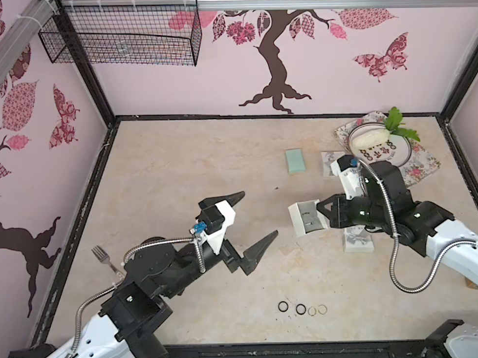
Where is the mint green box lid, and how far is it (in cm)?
(295, 163), 107.4 cm
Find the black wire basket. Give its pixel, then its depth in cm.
(137, 26), 96.9 cm
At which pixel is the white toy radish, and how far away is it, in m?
(392, 121), 1.168 m
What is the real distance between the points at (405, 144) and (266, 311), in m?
0.669
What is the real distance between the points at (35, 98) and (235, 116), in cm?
58.2
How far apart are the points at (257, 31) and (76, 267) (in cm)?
80.8
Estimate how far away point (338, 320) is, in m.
0.818
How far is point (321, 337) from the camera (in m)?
0.796
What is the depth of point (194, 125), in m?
1.223
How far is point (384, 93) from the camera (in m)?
1.215
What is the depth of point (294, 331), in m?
0.805
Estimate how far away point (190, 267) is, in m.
0.570
